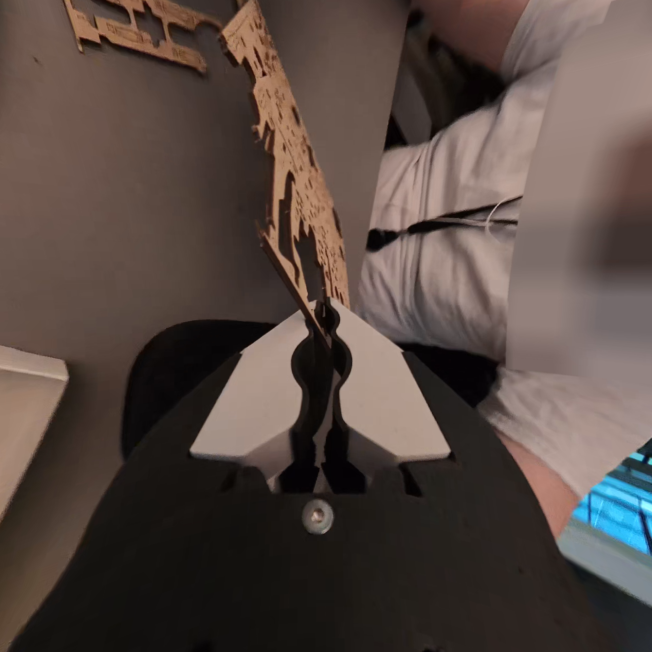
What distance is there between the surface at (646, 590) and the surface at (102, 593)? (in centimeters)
Roughly 275.1 cm
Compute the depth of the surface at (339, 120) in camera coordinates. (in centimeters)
Roughly 25.9 cm
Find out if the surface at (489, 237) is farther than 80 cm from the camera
No
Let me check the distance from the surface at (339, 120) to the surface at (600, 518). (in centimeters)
Roughly 462.4 cm
